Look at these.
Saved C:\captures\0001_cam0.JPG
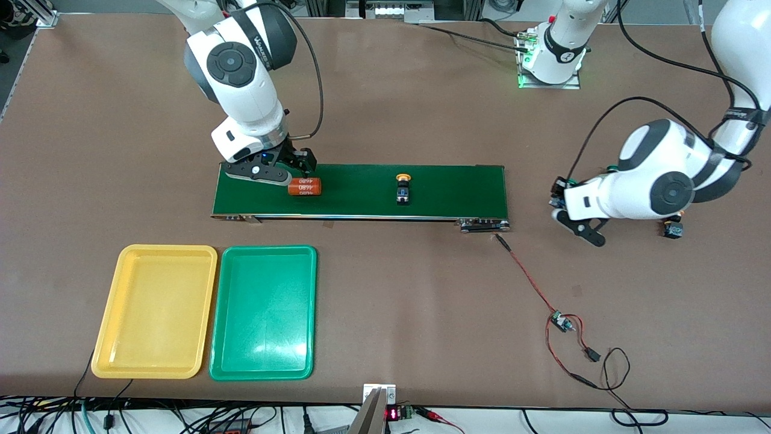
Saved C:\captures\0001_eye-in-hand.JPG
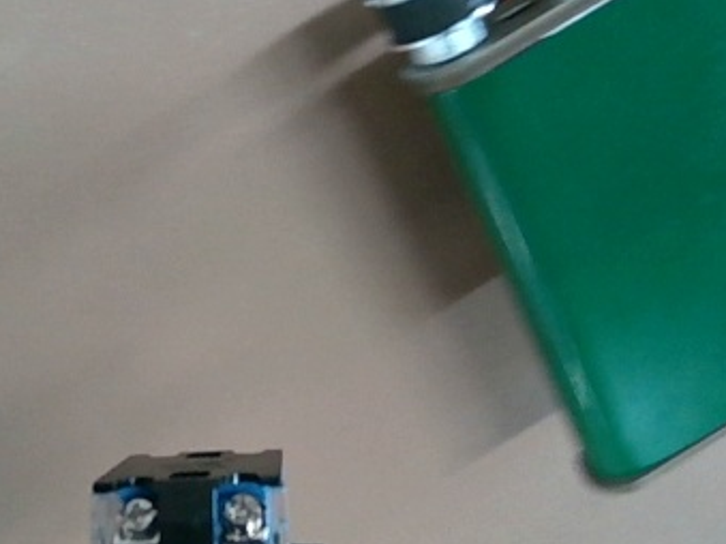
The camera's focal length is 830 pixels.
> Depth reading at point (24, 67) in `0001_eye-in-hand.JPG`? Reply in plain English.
Point (24, 67) in `0001_eye-in-hand.JPG` sits 23.5 centimeters from the camera.
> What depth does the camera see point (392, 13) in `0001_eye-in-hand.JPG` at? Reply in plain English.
The distance between the lens and point (392, 13) in `0001_eye-in-hand.JPG` is 20.5 centimeters.
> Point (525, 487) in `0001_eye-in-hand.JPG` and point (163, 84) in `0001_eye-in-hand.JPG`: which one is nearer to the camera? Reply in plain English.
For point (525, 487) in `0001_eye-in-hand.JPG` versus point (163, 84) in `0001_eye-in-hand.JPG`, closer to the camera is point (163, 84) in `0001_eye-in-hand.JPG`.
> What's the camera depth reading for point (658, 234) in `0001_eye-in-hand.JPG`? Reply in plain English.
Point (658, 234) in `0001_eye-in-hand.JPG` appears at a camera distance of 25.0 centimeters.
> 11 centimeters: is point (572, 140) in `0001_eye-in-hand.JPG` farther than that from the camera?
yes
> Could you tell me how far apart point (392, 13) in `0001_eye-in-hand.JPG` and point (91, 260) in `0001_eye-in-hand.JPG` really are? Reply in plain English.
Measured point to point, point (392, 13) in `0001_eye-in-hand.JPG` and point (91, 260) in `0001_eye-in-hand.JPG` are 12.6 centimeters apart.
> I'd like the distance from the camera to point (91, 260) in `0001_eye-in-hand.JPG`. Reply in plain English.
The z-distance from the camera to point (91, 260) in `0001_eye-in-hand.JPG` is 26.3 centimeters.
